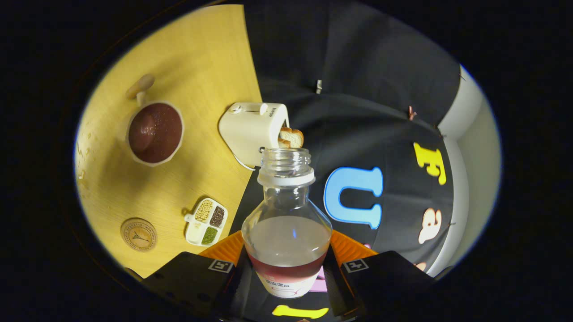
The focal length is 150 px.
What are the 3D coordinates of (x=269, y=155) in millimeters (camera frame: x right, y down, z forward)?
(-12, -8, 86)

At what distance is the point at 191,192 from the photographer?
294mm

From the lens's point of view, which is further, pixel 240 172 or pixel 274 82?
pixel 274 82

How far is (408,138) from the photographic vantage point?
0.718 metres

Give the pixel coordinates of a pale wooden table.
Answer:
(197, 57)

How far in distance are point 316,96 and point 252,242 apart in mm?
1022

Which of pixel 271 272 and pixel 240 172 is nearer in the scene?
pixel 271 272

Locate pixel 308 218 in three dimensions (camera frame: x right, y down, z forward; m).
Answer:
(0.012, 0.039, 0.090)

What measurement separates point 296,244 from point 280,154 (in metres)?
0.064

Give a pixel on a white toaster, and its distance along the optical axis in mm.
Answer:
(250, 129), 321 mm

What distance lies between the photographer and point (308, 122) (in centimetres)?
81.4

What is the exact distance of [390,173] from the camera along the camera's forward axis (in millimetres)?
625

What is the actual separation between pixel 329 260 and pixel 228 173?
17.42 inches

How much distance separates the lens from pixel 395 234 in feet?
1.581

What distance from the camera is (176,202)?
245 mm

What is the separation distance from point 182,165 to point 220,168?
0.148 metres

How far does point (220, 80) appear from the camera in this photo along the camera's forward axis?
31.1 centimetres

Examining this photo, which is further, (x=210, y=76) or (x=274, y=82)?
(x=274, y=82)

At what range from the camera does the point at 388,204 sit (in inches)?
21.87
